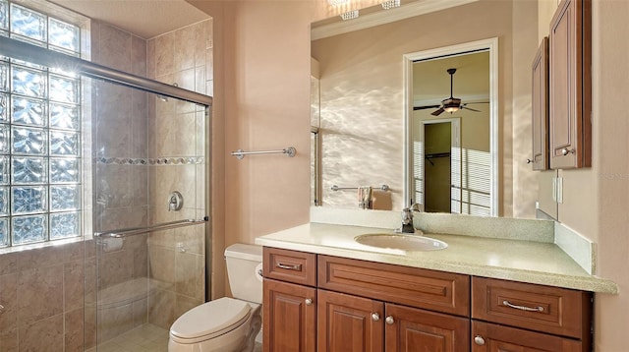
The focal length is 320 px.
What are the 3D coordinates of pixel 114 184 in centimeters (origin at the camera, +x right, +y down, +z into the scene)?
(-128, 5, 204)

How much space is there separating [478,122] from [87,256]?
104 inches

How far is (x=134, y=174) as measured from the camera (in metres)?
2.14

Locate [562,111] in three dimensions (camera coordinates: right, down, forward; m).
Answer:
(0.89, -0.23, 1.14)

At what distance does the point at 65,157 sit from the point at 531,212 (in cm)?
291

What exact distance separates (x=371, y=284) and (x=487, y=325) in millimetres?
426

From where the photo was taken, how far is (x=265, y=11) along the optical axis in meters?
2.29

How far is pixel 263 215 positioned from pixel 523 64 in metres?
1.77

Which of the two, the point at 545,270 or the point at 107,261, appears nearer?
the point at 545,270

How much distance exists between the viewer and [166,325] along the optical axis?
2320 millimetres

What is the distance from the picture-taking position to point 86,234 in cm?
232

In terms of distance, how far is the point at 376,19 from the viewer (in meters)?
1.90

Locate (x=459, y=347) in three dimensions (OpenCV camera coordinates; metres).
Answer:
(0.52, 0.62, 1.15)

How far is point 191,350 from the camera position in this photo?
1607mm

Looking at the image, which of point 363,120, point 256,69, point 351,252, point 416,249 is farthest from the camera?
point 256,69

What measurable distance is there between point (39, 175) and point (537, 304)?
2.83 m

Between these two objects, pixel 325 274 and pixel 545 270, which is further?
pixel 325 274

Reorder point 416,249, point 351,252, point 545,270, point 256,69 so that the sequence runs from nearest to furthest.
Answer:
point 545,270, point 351,252, point 416,249, point 256,69

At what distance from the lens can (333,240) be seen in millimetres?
1546

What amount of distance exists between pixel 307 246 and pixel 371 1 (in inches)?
57.8

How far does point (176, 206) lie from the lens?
2305 millimetres

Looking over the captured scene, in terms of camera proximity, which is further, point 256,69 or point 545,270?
point 256,69

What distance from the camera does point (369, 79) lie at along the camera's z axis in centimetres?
192
